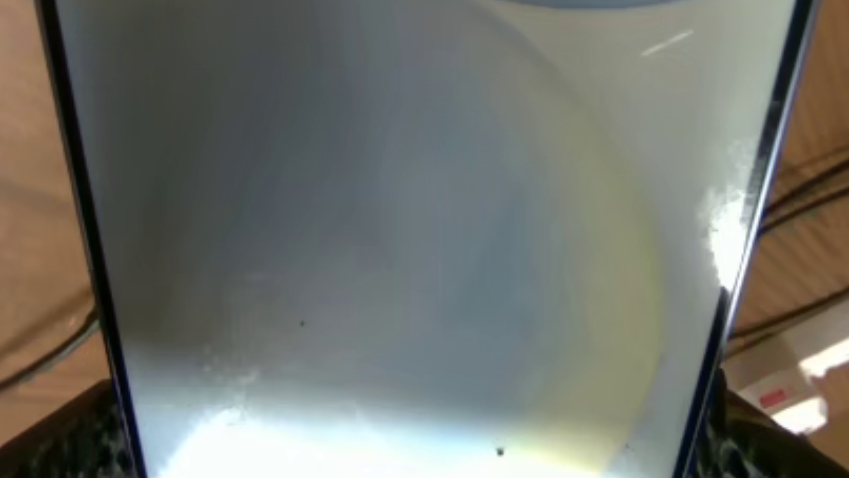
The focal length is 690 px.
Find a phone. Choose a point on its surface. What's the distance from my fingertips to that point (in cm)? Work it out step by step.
Where the fingertips would meet: pixel (419, 420), depth ≈ 9.5 cm
Phone: pixel (426, 15), depth ≈ 6.7 cm
Ahead = object depth - fingertip depth = 6.7 - 9.5 = -2.8 cm
Right of the fingertips ≈ 0.1 cm
Down from the fingertips ≈ -4.9 cm
Total distance = √(ahead² + right² + down²) = √((-2.8)² + 0.1² + (-4.9)²) = 5.6 cm
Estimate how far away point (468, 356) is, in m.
0.083
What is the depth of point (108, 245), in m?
0.077
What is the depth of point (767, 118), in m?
0.069
